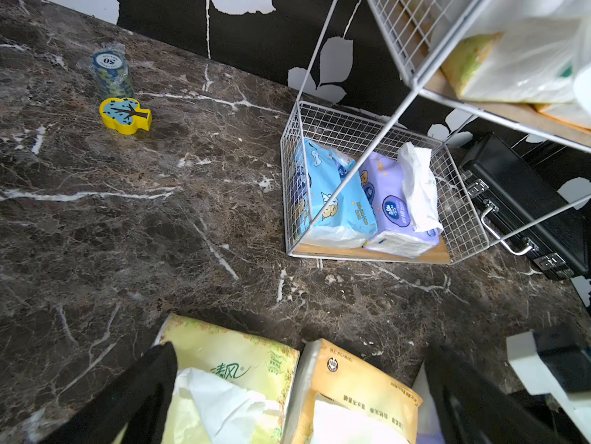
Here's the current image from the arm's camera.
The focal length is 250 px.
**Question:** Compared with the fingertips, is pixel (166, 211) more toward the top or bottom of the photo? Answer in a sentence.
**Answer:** Pixel (166, 211) is closer to the top edge than the fingertips.

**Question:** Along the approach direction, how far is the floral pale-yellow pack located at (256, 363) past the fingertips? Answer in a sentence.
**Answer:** To be level with the floral pale-yellow pack located at (256, 363), the gripper must still advance 72 mm.

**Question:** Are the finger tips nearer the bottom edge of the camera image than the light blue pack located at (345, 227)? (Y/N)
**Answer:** Y.

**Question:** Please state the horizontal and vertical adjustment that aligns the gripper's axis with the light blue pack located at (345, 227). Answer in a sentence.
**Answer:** Move the gripper 48 mm to the right and 60 mm down.

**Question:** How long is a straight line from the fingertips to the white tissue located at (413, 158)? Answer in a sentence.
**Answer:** Measured from the fingertips, the white tissue located at (413, 158) is 330 mm away.

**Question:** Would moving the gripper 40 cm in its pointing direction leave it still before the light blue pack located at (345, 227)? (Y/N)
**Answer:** N.

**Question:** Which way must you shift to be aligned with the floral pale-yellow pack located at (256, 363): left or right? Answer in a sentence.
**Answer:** To reach the floral pale-yellow pack located at (256, 363), the hand has to go left.

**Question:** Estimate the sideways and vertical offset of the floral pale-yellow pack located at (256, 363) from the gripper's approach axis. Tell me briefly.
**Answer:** Move 41 mm to the left and 110 mm down.

